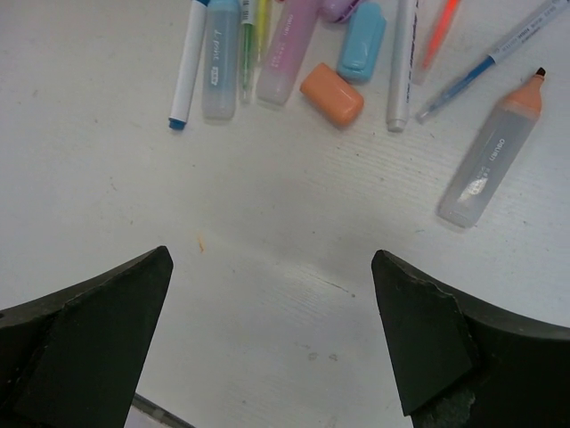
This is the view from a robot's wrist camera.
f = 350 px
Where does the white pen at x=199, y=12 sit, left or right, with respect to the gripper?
Left.

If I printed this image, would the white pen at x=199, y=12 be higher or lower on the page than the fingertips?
Higher.

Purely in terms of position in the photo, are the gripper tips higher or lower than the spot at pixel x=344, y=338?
Higher.

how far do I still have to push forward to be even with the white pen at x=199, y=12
196 millimeters.

